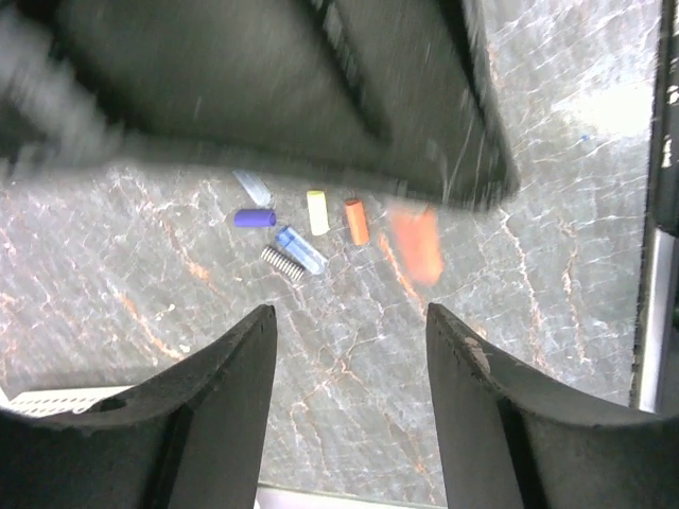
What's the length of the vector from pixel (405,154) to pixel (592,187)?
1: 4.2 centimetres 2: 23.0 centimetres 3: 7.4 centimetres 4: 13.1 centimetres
2

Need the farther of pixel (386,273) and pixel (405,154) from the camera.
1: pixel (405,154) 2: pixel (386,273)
2

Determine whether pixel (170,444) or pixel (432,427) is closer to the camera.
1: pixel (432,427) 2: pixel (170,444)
2

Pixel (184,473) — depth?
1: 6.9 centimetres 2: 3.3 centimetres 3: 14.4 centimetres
1

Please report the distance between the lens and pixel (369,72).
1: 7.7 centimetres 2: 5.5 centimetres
1

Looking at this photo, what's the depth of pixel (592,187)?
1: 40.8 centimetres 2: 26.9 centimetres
2

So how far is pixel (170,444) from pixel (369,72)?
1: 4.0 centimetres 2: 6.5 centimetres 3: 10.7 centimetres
2

